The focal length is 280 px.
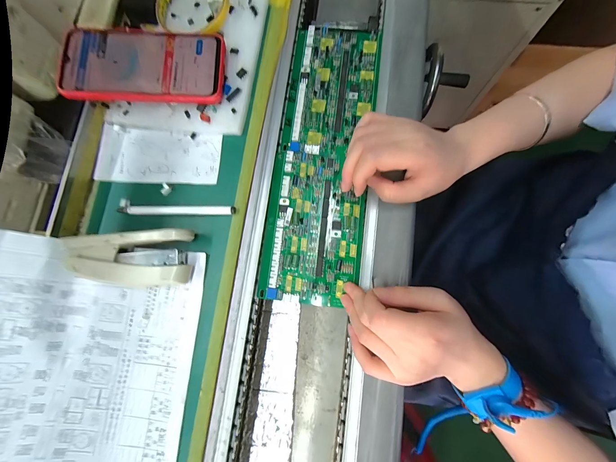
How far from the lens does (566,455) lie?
0.247 meters

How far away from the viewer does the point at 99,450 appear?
0.254 meters

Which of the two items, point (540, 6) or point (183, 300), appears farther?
point (540, 6)

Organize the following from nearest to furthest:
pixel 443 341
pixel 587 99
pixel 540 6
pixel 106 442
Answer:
pixel 443 341 → pixel 106 442 → pixel 587 99 → pixel 540 6

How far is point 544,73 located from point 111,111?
0.978m

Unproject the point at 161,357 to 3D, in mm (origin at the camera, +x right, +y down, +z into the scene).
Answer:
(-137, 119, 267)

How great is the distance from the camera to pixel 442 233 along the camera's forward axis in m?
0.399

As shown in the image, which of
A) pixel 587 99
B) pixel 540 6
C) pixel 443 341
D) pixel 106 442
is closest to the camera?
pixel 443 341

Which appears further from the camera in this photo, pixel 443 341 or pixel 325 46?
pixel 325 46

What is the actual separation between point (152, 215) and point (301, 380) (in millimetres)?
263

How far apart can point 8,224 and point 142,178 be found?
21.5 cm

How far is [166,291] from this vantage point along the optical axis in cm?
28.1

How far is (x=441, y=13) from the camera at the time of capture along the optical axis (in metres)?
0.606

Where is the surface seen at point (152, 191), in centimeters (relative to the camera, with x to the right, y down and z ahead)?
(-16.6, -4.3, 30.3)

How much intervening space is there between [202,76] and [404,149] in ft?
0.708

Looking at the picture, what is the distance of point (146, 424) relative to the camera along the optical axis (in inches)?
10.04

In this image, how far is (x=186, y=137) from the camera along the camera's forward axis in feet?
1.016

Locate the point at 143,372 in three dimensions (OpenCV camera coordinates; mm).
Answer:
(-154, 132, 266)

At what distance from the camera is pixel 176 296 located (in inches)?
10.95

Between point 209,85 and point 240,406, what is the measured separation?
1.032ft

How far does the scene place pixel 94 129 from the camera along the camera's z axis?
1.034 ft

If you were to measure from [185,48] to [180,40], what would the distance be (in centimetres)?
1.1

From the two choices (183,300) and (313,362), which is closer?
(183,300)
